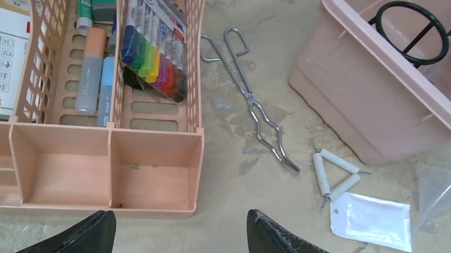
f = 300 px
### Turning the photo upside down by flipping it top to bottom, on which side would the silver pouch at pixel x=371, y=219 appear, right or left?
right

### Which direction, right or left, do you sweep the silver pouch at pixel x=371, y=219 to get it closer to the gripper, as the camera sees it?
left

